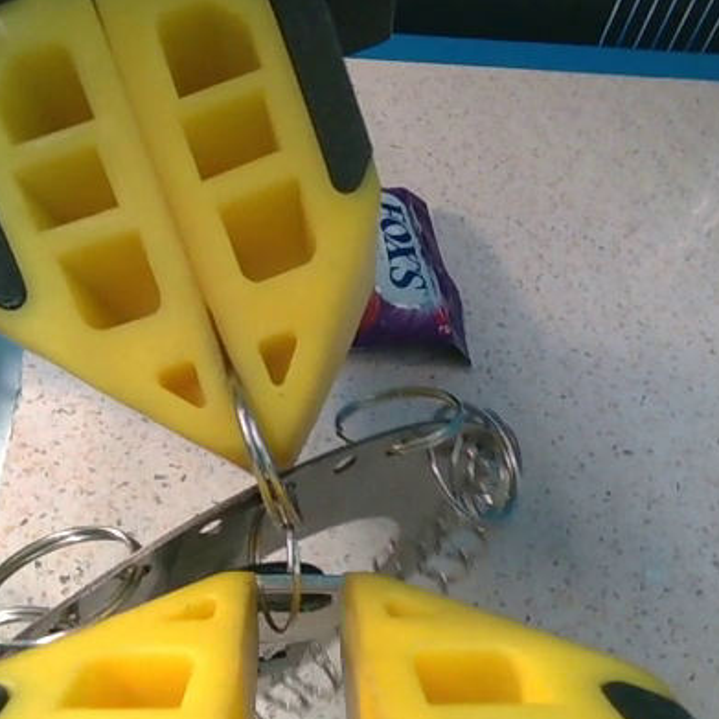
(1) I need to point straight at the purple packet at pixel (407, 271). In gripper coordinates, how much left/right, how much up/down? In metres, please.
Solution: right: 0.060 m, down: 0.064 m
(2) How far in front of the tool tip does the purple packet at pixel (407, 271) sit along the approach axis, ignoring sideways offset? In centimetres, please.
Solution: 29.3 cm
